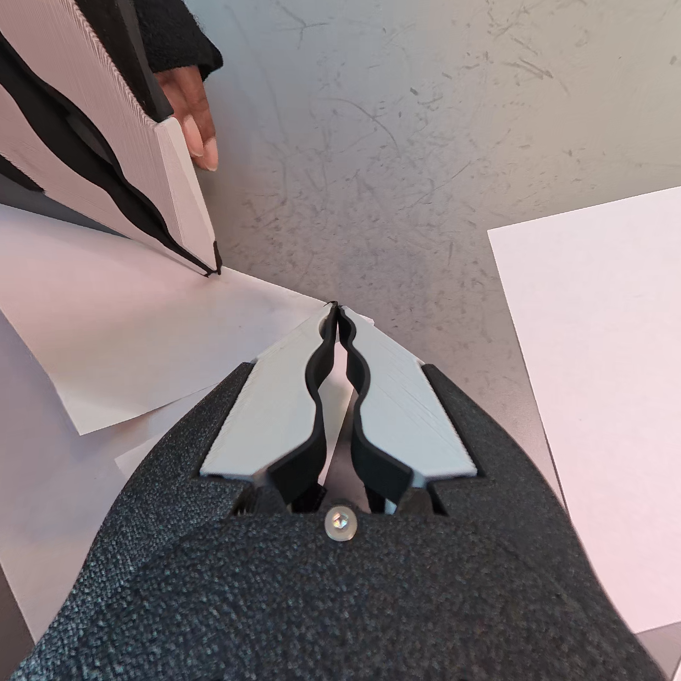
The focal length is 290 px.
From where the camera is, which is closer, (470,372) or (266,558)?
(266,558)

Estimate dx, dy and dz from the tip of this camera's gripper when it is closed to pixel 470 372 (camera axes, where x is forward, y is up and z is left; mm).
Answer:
(0, -32, -70)

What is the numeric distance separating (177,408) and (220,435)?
3.70 inches

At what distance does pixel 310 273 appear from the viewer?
15.5 centimetres

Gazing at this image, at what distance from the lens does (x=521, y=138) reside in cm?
16.3

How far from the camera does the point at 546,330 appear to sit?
155 mm

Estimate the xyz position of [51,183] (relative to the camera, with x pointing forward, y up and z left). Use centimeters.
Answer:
(10.8, 5.9, 10.9)

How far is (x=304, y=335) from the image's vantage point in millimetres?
111

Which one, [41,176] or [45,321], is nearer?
[41,176]

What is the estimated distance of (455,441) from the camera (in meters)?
0.071

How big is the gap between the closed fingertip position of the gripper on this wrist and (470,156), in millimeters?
116

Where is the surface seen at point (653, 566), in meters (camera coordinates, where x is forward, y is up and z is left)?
(0.145, -0.115, -0.159)

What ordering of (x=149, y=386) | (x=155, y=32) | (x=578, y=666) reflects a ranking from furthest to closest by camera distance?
(x=149, y=386) > (x=155, y=32) > (x=578, y=666)

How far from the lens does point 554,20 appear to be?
0.552 feet

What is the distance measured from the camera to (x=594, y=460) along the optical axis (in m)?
0.149

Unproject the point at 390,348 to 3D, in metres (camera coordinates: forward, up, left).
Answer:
(0.105, -0.003, -0.018)

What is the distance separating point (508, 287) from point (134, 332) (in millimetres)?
202

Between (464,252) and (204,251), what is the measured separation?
135 millimetres

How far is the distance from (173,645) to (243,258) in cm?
14.8

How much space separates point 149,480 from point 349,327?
82 millimetres

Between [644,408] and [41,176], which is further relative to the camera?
[644,408]

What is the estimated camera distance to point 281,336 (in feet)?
0.500

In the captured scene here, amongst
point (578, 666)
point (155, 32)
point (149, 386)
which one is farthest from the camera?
point (149, 386)

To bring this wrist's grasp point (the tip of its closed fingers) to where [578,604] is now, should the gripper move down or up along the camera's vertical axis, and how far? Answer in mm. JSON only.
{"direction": "down", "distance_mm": 57}

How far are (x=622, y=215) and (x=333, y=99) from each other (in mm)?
175

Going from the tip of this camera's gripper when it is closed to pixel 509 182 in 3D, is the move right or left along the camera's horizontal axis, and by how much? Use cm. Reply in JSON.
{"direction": "right", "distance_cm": 9.5}

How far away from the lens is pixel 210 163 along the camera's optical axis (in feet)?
0.477
